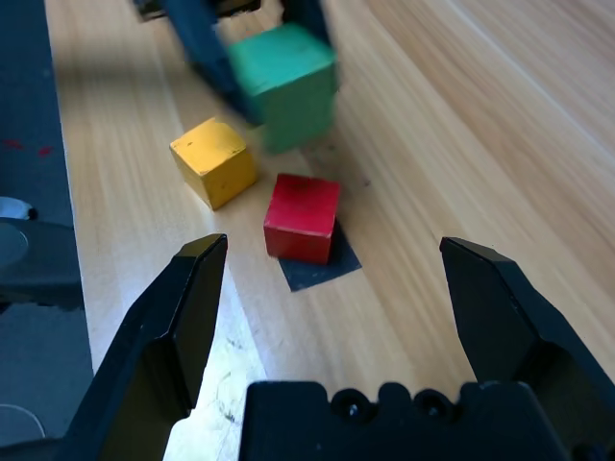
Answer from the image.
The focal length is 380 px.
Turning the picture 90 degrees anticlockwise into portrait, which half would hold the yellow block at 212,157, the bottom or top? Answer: Bottom.
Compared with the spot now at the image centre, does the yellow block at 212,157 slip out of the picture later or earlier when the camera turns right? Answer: Earlier.
